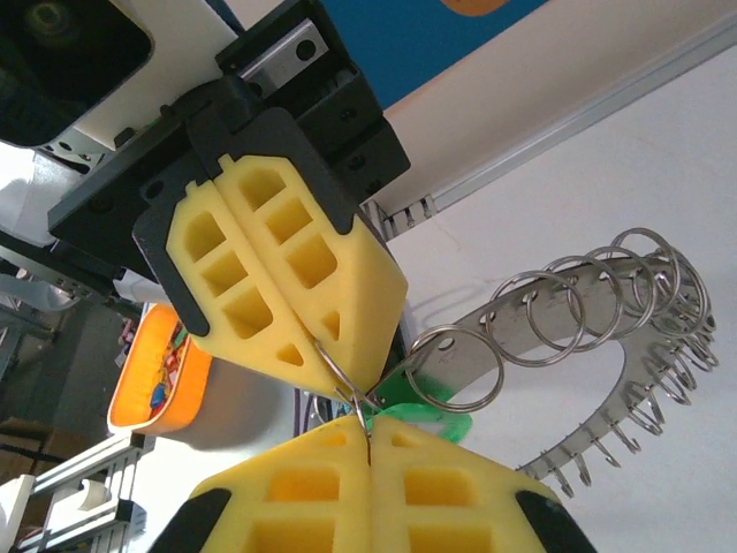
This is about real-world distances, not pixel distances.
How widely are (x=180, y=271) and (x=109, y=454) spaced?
2.671 feet

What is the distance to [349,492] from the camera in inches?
2.49

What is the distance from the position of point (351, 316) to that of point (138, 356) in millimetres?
818

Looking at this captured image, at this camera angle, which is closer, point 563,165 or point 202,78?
point 202,78

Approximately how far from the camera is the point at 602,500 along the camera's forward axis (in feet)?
1.240

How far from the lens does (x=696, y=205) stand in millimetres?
465

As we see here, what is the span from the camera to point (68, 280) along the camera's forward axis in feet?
1.325

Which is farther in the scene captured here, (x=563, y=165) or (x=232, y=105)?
(x=563, y=165)

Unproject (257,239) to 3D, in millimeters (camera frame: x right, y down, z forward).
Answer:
(-26, -9, 110)

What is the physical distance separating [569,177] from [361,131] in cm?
49.7

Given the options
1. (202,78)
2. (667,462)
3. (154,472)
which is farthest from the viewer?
(154,472)

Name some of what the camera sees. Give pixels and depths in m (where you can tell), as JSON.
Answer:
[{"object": "orange tub", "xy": [144, 386], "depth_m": 0.788}, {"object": "keyring", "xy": [622, 386]}]

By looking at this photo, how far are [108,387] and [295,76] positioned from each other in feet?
9.408

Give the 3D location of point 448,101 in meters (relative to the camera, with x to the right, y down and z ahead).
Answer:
(0.118, -0.251, 0.648)

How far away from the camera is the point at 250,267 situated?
10.8 centimetres

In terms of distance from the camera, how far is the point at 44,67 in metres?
0.097

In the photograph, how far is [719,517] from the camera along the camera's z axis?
335 millimetres

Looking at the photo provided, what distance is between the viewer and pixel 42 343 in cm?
330.9
